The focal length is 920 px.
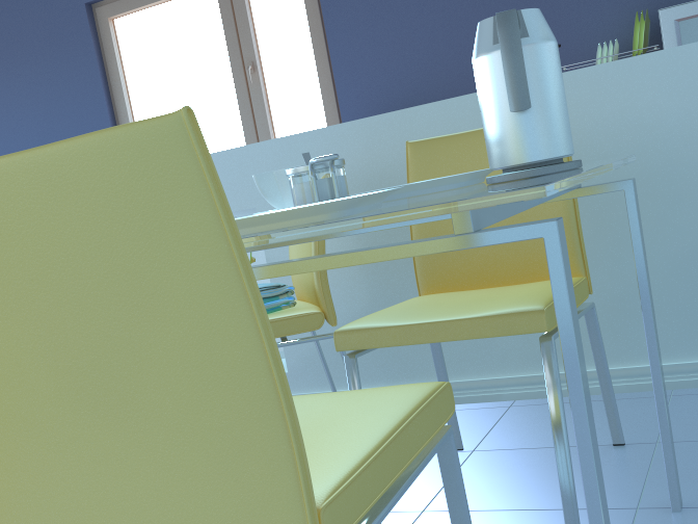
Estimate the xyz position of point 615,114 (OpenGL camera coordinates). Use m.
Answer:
(0.63, 0.35, -2.25)

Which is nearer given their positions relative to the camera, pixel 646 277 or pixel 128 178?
pixel 128 178

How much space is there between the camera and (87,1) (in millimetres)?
5401

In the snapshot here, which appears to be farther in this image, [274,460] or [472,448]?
[472,448]

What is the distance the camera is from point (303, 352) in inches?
105

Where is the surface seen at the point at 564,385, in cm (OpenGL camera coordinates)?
(55, -32, -237)

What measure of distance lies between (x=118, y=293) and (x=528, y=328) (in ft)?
2.99

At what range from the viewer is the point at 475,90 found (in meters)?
4.60

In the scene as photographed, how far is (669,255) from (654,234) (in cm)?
6

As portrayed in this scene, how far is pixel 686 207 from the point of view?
7.26 ft

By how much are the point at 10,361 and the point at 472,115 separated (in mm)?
1775

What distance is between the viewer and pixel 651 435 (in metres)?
1.95

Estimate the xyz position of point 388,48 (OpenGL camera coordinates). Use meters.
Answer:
(0.20, 1.08, -4.73)

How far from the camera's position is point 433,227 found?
196 centimetres

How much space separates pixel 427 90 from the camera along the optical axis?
15.4ft

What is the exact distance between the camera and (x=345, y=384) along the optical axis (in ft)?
8.62

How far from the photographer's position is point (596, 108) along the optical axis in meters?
2.26

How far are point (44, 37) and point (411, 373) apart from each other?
3994mm

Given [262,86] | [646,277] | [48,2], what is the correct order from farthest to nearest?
[48,2], [262,86], [646,277]

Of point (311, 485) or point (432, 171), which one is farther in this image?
point (432, 171)

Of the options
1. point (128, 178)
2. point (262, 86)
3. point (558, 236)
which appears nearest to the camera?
point (128, 178)

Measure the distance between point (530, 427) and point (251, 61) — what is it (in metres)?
3.42

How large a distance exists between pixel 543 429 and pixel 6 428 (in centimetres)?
154
